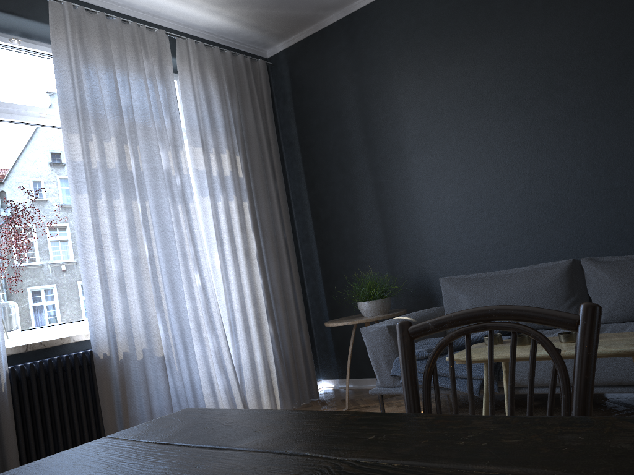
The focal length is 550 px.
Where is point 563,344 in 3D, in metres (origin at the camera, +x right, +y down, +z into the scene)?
(0.85, 0.34, 1.91)

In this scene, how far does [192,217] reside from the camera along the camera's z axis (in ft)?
11.9

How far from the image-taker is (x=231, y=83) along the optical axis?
4198mm

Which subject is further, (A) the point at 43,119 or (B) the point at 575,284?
(A) the point at 43,119

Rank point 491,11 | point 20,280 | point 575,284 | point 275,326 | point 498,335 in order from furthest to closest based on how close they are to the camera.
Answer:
point 275,326 → point 491,11 → point 575,284 → point 20,280 → point 498,335

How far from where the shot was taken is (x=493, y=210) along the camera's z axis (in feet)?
12.1

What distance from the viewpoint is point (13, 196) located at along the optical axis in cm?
322

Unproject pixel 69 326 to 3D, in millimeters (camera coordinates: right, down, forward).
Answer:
(-1491, 486, 3309)

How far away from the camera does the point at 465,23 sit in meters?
3.74

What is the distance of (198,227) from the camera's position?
12.1 ft

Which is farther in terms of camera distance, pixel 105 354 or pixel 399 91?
pixel 399 91

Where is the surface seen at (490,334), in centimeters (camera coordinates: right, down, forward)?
(27, 14, 86)

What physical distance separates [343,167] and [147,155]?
5.26ft

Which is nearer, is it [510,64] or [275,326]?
[510,64]

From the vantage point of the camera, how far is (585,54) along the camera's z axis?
3295mm

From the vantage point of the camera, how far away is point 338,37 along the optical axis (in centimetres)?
441

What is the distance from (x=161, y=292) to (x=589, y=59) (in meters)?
2.94

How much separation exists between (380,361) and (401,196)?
1.40 m

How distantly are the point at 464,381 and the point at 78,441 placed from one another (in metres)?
2.04

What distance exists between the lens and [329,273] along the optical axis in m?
4.59

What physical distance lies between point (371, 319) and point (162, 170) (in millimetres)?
1671

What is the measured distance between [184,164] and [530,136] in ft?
7.43

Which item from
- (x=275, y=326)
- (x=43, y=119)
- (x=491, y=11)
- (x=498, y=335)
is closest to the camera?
(x=498, y=335)
